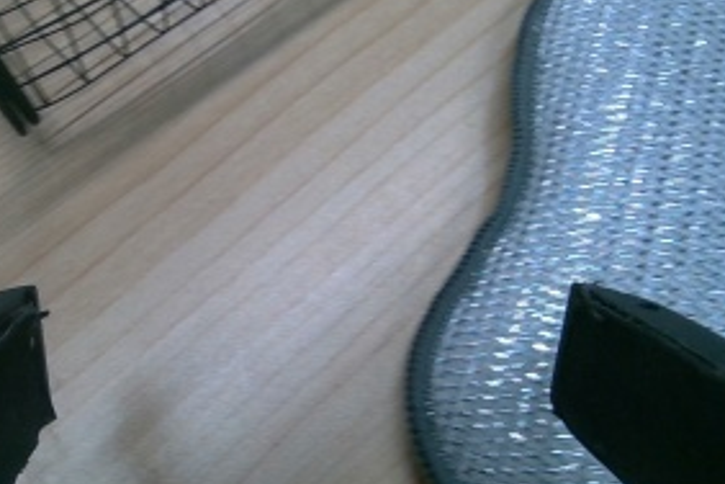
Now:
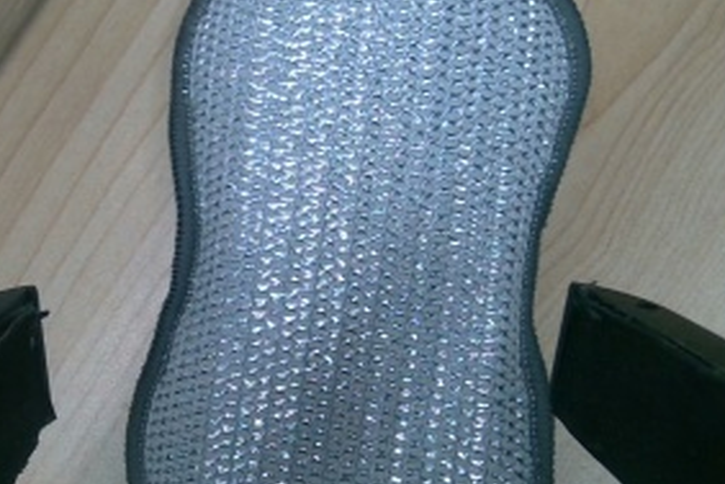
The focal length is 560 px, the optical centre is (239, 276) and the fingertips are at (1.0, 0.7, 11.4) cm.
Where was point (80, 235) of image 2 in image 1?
[384, 154]
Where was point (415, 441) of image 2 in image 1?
out of view
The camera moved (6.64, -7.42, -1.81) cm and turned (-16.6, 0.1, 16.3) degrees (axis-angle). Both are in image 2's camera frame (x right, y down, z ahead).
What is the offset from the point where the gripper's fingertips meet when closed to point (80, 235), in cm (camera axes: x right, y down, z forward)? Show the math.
In image 1: (384, 154)
Lens distortion: small
Corrected for the turn = (384, 154) rotated by (16.6, -0.1, -16.3) degrees = (331, -73)
Parallax in y = -73 - 235 = -308 px
Pixels from centre = -73 - 276 = -349 px
Depth = (focal length · move down - pixels from centre · move ahead) / parallax = (560 · (-7.42) - (-349) · (-1.81)) / (-308) = (-4155.2 - 631.69) / (-308) = -4786.89 / (-308) = 15.5 cm
Right of the camera = (x - centre x) · depth / focal length = (80 - 239) · 15.5 / 560 = -4.4 cm
Down from the camera = (y - centre y) · depth / focal length = (235 - 276) · 15.5 / 560 = -1.1 cm
From the fingertips = (right, down, depth) - fingertips = (-4.4, -1.1, 15.5) - (1.0, 0.7, 11.4) = (-5.4, -1.8, 4.1) cm
Between the fingers? no
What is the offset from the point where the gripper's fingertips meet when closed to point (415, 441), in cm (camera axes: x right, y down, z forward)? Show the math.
In image 1: out of view, so can't triangulate
Estimated depth ≈ 12.3 cm
Right of the camera = (x - centre x) · depth / focal length = (415 - 239) · 12.3 / 560 = 3.9 cm
Down from the camera = (y - centre y) · depth / focal length = (441 - 276) · 12.3 / 560 = 3.6 cm
From the fingertips = (right, down, depth) - fingertips = (3.9, 3.6, 12.3) - (1.0, 0.7, 11.4) = (2.9, 2.9, 0.9) cm
Between the fingers? no
